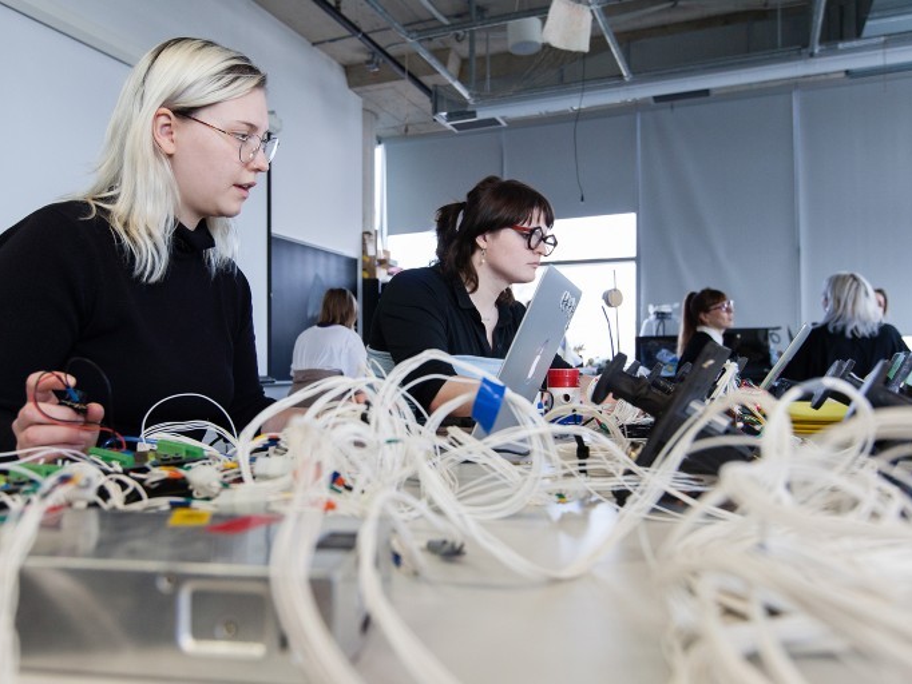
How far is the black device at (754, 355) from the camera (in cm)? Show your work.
Endpoints: (723, 339), (779, 339)
True span ≈ 30.4 cm
Span in pixels = 779 − 723 = 56 px
Focal length ≈ 700 px
Depth = focal length × true span ÷ span in pixels = 700 × 30.4 ÷ 56 = 380.0 cm
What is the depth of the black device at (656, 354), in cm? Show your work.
Endpoints: (634, 357), (677, 357)
True span ≈ 26.1 cm
Span in pixels = 677 − 634 = 43 px
Depth = focal length × true span ÷ span in pixels = 700 × 26.1 ÷ 43 = 424.9 cm
